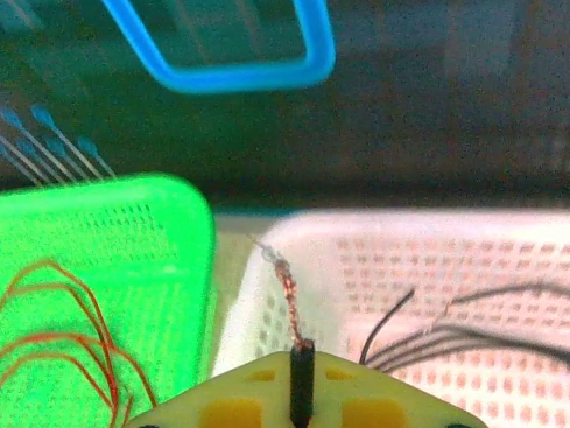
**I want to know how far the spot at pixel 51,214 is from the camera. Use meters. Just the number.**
0.375

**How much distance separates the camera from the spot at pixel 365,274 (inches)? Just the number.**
11.9

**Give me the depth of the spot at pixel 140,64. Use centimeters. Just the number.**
30.9

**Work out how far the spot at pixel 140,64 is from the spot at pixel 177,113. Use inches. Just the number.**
1.9

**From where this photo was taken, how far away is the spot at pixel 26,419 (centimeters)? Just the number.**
37.4

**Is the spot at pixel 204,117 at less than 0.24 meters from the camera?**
No.

